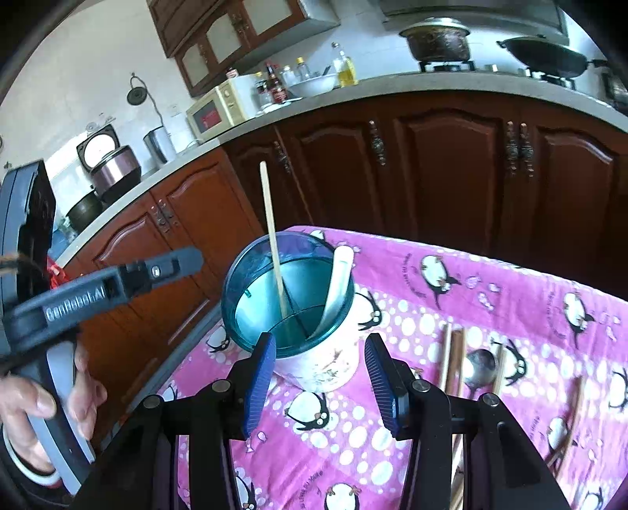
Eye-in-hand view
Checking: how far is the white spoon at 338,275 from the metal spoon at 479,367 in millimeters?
roughly 178 mm
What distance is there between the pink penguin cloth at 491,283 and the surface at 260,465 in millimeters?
Approximately 321 mm.
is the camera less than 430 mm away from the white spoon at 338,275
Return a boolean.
True
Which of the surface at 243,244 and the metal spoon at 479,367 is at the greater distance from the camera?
The surface at 243,244 is the more distant one.
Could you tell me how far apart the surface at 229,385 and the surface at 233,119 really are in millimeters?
Roughly 1382 mm.
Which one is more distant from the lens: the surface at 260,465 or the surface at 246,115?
That would be the surface at 246,115.
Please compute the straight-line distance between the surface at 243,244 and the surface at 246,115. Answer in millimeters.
About 711 mm.
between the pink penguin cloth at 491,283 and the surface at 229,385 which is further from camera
The pink penguin cloth at 491,283 is deeper.
